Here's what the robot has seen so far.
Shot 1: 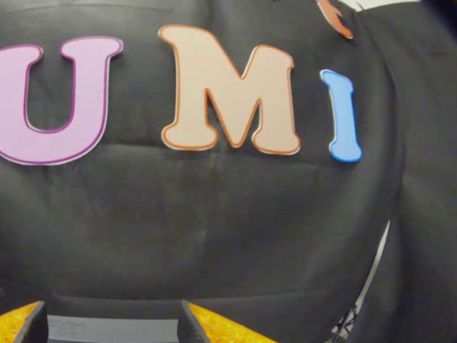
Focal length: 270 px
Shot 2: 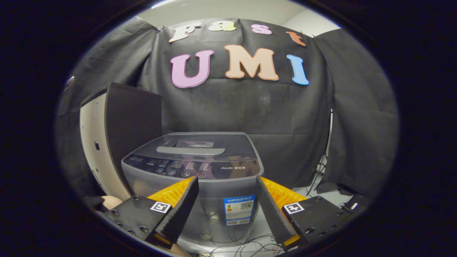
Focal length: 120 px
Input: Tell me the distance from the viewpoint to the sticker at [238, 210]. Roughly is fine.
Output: 18 cm
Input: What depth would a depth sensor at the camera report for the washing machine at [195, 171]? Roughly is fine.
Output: 19 cm
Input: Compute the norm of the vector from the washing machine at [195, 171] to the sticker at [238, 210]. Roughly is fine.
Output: 12 cm
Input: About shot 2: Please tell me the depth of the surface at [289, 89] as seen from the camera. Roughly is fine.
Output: 63 cm
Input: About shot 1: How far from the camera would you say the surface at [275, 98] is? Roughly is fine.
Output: 57 cm
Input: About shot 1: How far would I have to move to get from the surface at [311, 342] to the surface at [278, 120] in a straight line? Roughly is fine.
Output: 82 cm
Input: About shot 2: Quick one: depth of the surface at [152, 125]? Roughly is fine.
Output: 38 cm
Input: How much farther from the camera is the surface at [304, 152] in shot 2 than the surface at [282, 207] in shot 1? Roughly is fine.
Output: 12 cm
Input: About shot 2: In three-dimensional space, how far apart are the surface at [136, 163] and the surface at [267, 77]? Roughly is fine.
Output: 76 cm
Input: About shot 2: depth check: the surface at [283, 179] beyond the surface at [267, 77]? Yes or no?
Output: yes
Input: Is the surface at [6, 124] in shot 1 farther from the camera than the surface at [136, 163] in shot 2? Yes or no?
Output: yes
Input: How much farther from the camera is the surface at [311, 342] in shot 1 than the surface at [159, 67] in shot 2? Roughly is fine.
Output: 15 cm
